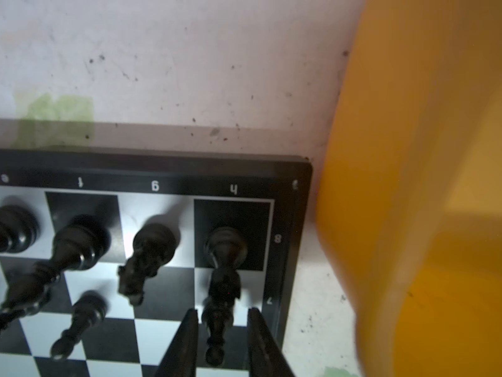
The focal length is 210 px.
> Lateral offset, tool tip to the board at pixel column 128, row 163?
Left 1.4 inches.
> I need the approach-axis distance from the fingertips to the board at pixel column 128, row 163.
0.8 inches.
